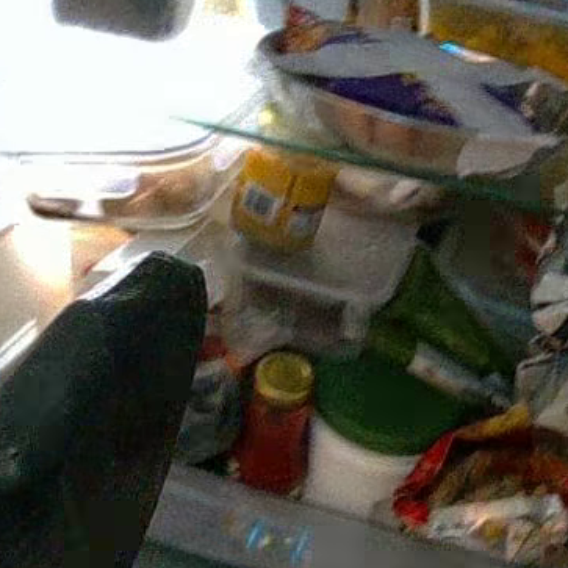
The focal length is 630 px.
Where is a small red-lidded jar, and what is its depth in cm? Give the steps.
Location: (273, 421)
Opposite edges: (244, 414), (310, 428)
Size in the image = sqrt((310 - 244)^2 + (428 - 414)^2) = 67 px
True size ≈ 4.3 cm
Distance = focal length * true size / size in the image = 630 * 4.3 / 67 = 40.4 cm
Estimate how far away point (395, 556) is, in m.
0.422
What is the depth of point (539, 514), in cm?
36.6
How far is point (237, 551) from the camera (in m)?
0.456
